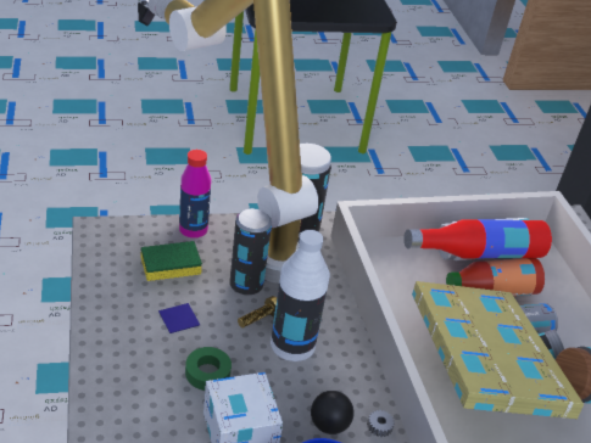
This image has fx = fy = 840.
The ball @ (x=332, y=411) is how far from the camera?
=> 1.07 m
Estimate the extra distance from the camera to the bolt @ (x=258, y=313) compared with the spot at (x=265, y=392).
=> 0.17 m
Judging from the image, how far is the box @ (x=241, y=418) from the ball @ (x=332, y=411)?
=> 0.12 m
